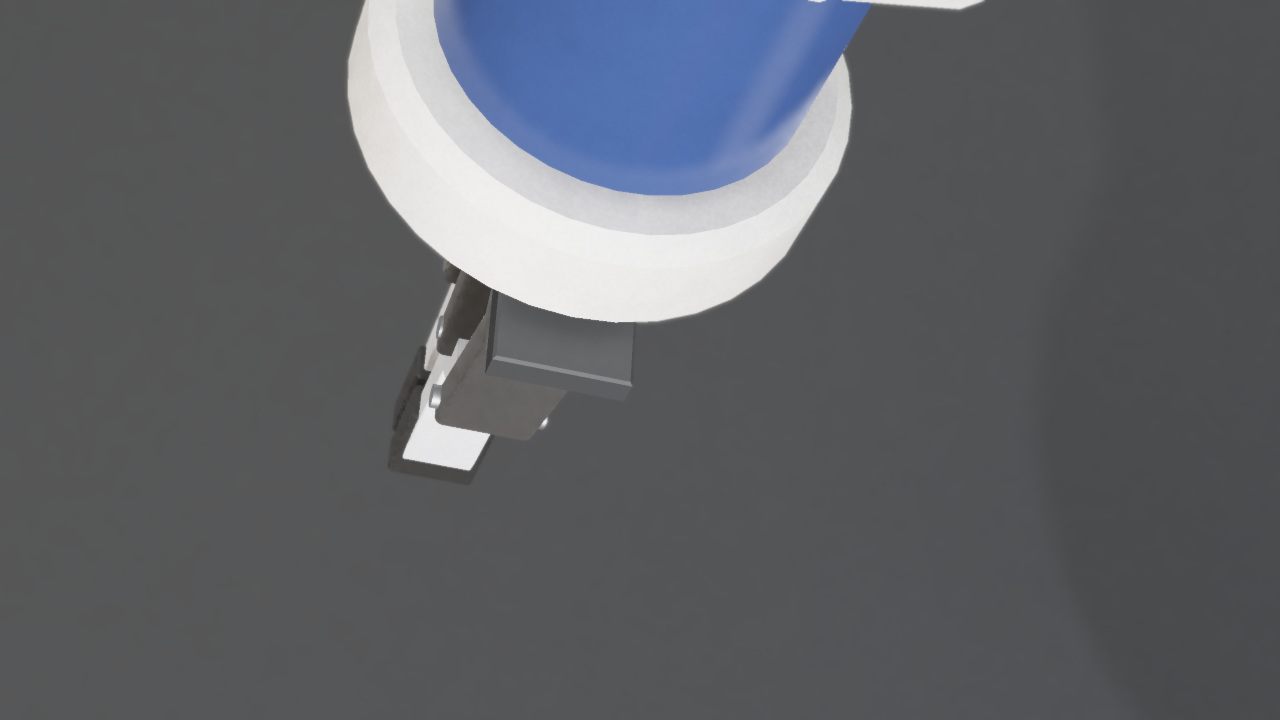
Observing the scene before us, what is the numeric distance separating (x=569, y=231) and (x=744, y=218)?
0.096 ft

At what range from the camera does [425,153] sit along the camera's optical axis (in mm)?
407

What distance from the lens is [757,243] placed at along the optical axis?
1.369 feet

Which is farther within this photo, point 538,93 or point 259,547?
point 259,547

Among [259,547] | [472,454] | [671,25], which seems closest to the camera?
[671,25]

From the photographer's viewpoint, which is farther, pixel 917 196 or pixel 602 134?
pixel 917 196

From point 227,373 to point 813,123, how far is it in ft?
1.751

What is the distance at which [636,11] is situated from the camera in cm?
37.2

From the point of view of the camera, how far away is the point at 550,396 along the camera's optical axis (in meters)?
0.461

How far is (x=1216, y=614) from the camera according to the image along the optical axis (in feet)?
2.930

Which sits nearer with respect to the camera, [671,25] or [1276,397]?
[671,25]

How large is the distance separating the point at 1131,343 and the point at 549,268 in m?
0.565

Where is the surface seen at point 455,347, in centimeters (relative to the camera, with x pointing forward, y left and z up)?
(48.7, 3.4, 0.2)

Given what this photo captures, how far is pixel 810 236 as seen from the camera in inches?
37.85

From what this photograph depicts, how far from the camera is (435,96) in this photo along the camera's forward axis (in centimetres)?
40.9

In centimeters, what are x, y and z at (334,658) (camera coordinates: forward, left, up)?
(88.1, 10.3, -10.1)

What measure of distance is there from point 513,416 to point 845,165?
51.9 centimetres

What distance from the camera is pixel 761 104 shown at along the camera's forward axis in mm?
393

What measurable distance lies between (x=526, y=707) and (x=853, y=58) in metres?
0.289

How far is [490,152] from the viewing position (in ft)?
1.336

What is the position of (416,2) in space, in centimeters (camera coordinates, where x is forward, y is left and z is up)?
(41.8, 3.6, 5.7)

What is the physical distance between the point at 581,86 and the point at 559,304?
4.4cm

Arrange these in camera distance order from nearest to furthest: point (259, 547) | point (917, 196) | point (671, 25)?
1. point (671, 25)
2. point (259, 547)
3. point (917, 196)
